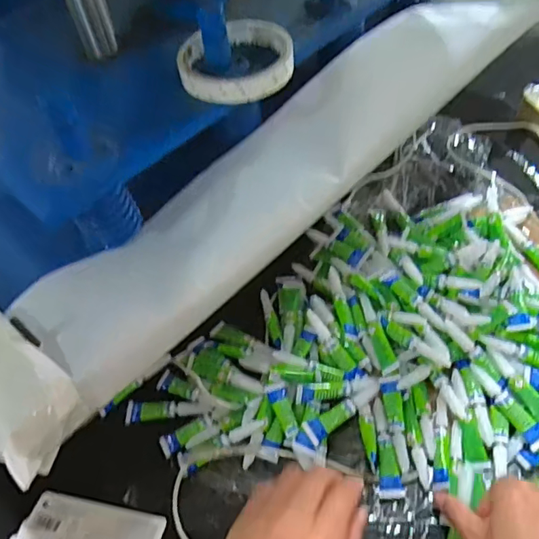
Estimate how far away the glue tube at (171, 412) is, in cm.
48.8
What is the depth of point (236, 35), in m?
0.404
